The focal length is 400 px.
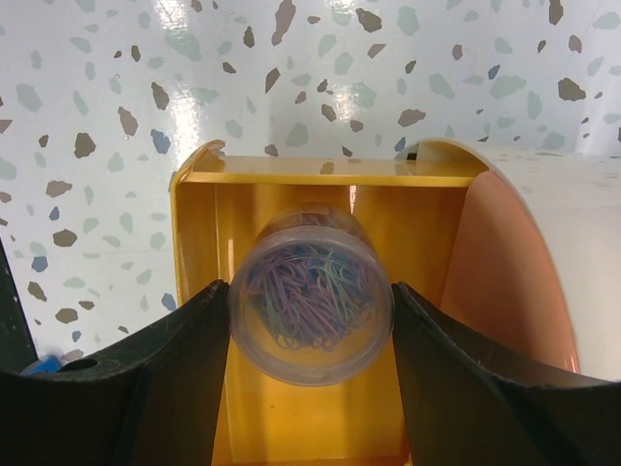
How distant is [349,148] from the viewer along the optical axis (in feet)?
1.005

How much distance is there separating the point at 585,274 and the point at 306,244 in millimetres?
80

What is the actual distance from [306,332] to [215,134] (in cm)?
20.6

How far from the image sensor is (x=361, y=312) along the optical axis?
135mm

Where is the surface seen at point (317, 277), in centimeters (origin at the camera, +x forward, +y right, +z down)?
(13.3, 0.2, 1.5)

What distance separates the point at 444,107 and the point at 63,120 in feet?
0.923

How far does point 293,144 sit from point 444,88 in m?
0.120

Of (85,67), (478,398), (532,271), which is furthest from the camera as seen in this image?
(85,67)

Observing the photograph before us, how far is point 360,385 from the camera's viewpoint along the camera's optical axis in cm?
25.7

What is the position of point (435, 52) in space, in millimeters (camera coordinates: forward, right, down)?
(287, 90, -130)

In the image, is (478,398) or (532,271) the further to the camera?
(532,271)

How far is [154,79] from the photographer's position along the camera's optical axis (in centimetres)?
28.5

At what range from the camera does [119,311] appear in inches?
13.43

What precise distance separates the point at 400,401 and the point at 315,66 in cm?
23.9

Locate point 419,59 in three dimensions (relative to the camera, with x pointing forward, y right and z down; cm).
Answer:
(28.8, 7.9, -12.5)

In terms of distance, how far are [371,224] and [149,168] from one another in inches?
7.14

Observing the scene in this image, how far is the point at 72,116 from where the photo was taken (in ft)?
0.953

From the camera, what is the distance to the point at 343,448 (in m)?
0.269

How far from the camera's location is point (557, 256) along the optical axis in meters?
0.106

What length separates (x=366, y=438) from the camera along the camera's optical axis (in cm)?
26.8

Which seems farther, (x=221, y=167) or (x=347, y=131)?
(x=347, y=131)

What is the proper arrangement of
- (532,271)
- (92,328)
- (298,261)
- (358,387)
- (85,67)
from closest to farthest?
(532,271)
(298,261)
(358,387)
(85,67)
(92,328)

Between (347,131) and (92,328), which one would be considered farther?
(92,328)
